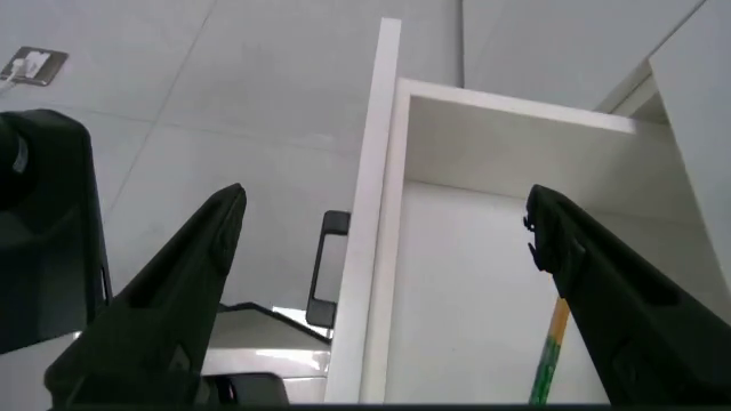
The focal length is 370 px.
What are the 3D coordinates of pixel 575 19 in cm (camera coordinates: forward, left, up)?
(46.0, -26.6, 23.5)

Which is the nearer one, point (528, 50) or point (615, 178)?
point (615, 178)

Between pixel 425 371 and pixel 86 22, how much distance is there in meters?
1.357

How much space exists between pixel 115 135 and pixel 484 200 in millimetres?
908

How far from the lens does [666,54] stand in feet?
1.012

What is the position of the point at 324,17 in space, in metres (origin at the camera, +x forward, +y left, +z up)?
(1.028, 0.110, 0.527)

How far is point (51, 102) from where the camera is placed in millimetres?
973

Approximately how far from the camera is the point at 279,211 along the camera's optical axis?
79.0cm

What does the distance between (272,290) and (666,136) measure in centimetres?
64.1

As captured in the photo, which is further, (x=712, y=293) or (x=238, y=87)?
(x=238, y=87)

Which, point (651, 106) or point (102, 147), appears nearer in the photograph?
point (651, 106)

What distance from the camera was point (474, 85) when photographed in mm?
904

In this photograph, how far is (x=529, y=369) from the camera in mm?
342

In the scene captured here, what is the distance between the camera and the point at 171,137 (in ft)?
2.912

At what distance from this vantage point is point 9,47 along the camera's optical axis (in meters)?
1.067

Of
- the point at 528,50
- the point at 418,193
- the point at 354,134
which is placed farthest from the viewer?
the point at 354,134

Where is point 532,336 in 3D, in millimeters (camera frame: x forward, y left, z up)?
(354, -163, -126)

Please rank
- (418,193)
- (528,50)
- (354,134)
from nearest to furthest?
(418,193) → (528,50) → (354,134)

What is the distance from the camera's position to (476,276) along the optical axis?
382mm

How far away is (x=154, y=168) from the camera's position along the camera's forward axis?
853 mm

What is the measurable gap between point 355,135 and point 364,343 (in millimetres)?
723

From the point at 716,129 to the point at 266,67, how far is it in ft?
3.026

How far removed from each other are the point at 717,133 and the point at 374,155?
24.3 centimetres
